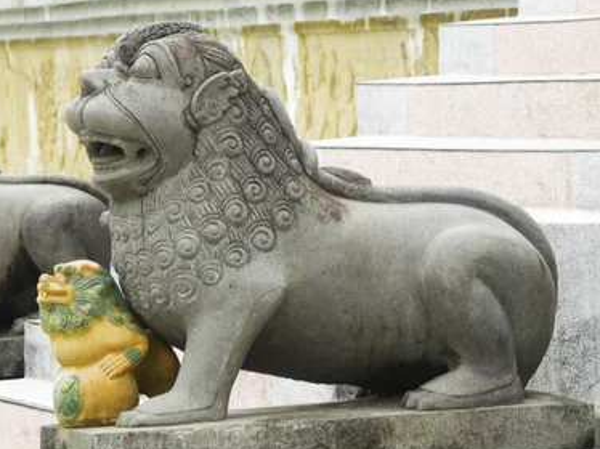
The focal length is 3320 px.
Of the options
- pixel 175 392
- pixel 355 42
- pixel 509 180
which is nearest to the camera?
pixel 175 392

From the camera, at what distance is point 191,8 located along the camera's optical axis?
20319 mm

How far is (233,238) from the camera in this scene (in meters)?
8.27

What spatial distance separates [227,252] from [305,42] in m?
10.5

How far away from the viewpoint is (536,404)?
8.52 m

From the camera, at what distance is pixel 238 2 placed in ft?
63.8

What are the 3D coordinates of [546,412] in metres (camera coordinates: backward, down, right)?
(-8.51, 0.48, 0.63)

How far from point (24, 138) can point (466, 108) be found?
12.2 meters

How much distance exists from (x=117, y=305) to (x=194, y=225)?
33cm

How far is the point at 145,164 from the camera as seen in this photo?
830 cm

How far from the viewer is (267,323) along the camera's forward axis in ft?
27.3

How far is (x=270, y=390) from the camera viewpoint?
1011 centimetres

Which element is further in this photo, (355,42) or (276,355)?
(355,42)

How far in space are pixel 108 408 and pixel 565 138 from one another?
373 cm

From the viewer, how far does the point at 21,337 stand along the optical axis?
12612 millimetres

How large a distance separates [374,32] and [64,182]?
525cm

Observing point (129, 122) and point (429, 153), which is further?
point (429, 153)

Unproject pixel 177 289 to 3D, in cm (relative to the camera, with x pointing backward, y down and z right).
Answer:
(-821, 16, -30)

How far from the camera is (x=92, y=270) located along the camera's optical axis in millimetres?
8468

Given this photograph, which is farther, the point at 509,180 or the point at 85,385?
the point at 509,180

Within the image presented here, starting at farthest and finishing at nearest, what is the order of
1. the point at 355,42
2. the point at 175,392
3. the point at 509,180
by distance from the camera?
the point at 355,42
the point at 509,180
the point at 175,392

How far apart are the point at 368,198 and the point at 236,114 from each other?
0.49m

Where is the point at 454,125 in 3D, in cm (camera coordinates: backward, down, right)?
(-1241, -37, 58)
